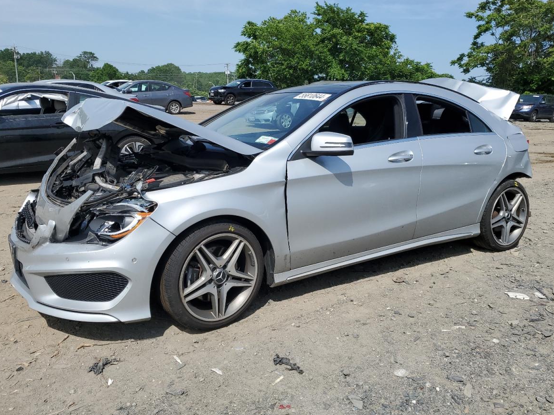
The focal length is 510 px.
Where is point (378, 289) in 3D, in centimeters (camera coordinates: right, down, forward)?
(87, 70, 440)

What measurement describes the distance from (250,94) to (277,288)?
28823 millimetres

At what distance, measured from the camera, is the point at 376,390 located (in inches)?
118

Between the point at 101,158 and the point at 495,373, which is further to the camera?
the point at 101,158

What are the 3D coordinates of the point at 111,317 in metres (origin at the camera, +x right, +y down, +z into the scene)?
(-1.05, 0.70, 3.29)

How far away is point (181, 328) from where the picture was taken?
12.1 ft

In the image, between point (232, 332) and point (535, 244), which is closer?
point (232, 332)

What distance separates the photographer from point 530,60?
40189mm

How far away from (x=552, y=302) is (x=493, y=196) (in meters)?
1.25

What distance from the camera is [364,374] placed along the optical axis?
3153 mm

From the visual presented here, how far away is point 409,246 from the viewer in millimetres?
4550

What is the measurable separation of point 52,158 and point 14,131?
67cm

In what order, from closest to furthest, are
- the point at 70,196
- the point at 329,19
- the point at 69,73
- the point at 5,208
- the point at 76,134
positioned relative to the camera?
the point at 70,196 → the point at 5,208 → the point at 76,134 → the point at 329,19 → the point at 69,73

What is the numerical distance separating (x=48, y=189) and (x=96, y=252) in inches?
40.6

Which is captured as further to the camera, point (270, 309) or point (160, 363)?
point (270, 309)

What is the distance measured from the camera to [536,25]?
39.7 meters

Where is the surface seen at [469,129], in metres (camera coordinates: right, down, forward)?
(1.87, -0.76, 4.97)

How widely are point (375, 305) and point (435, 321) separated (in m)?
0.47

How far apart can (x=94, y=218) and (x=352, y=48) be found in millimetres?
37026

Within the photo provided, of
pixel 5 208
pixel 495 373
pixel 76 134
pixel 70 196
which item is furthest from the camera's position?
pixel 76 134

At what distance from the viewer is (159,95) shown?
24542 mm

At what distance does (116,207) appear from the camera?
3.36 meters

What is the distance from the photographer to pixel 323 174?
12.8ft
